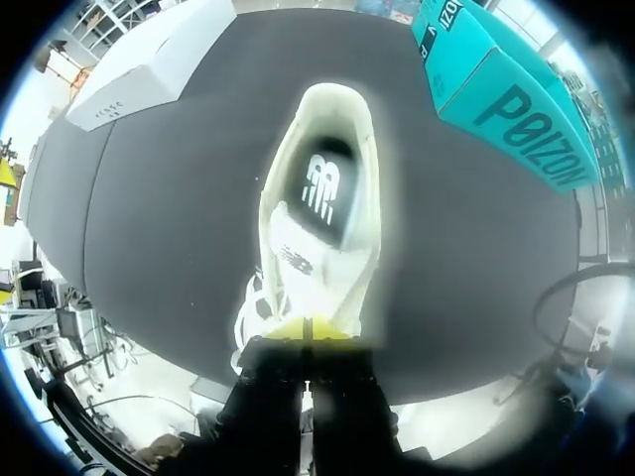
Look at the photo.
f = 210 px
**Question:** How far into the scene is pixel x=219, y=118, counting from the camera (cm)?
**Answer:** 22.5 cm.

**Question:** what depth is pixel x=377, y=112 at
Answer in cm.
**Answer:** 21.8 cm.

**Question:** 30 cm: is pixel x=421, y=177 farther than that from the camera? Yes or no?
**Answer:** No.

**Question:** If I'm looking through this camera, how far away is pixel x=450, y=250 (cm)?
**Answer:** 21.0 cm.

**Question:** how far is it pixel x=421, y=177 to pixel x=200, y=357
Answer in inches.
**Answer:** 14.0 in.

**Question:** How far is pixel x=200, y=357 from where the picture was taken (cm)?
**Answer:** 21.6 cm.

